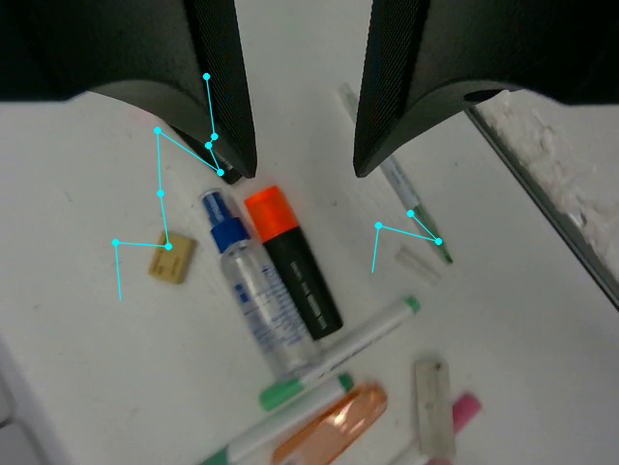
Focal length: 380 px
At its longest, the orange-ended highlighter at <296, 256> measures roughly 4.1 inches.
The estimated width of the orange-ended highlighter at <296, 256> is 1.0 inches.
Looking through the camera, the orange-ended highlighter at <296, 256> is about 9.8 inches away.
